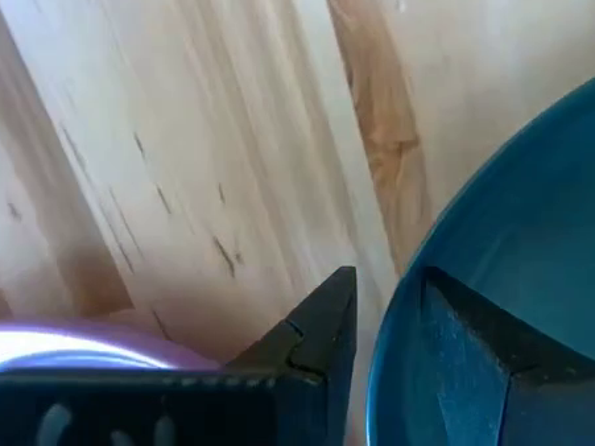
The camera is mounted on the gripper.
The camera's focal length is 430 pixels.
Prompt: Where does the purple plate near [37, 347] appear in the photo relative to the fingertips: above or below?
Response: below

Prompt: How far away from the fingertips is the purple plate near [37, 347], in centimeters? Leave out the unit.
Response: 11.0

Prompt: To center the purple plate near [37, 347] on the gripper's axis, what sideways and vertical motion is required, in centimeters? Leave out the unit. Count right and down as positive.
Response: (-10.6, 2.7)

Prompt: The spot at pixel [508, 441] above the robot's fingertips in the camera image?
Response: no

